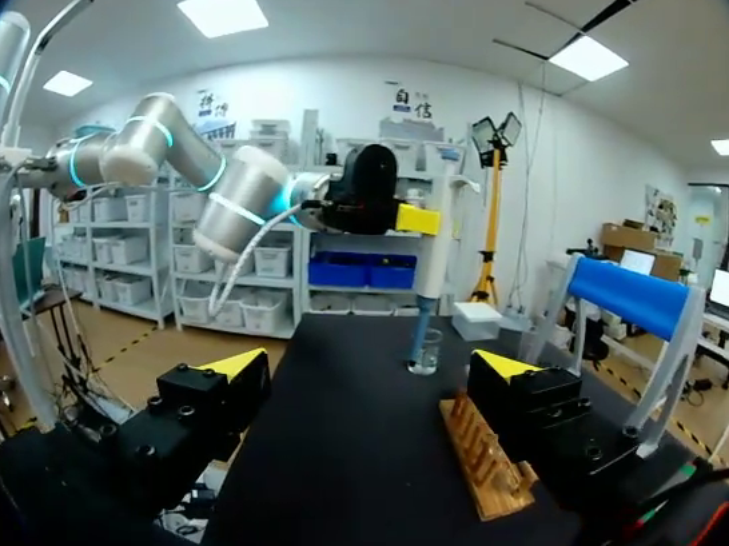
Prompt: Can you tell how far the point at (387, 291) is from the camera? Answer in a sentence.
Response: The point at (387, 291) is at a depth of 201.1cm.

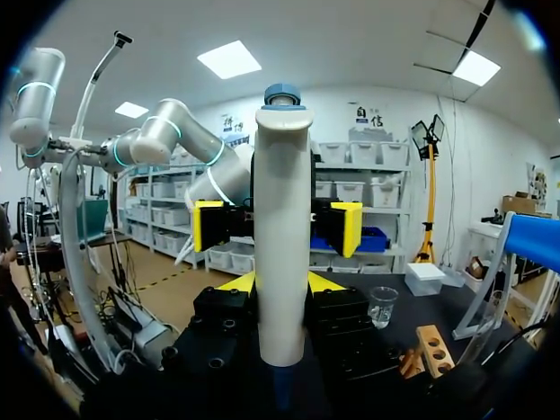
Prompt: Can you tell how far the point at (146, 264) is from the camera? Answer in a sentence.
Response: The point at (146, 264) is at a depth of 220.0cm.

